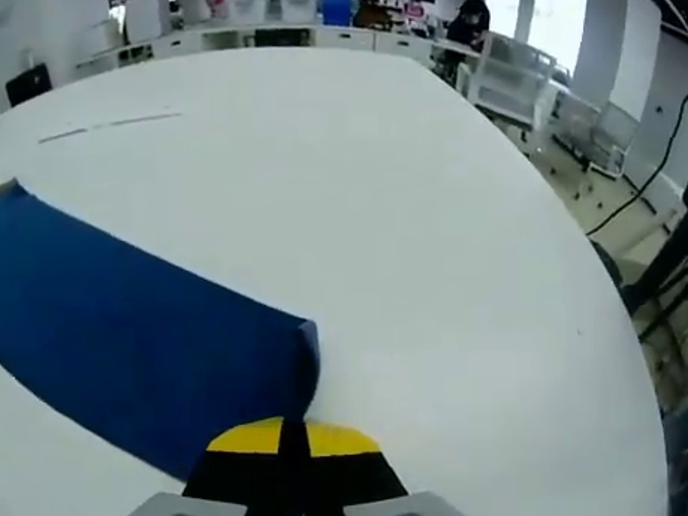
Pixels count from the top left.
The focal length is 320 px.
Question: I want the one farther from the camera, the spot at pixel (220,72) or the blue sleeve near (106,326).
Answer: spot at pixel (220,72)

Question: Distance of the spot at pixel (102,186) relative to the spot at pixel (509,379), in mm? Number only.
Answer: 334

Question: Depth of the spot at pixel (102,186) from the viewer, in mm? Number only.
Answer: 218

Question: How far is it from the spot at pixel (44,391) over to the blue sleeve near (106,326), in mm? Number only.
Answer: 52

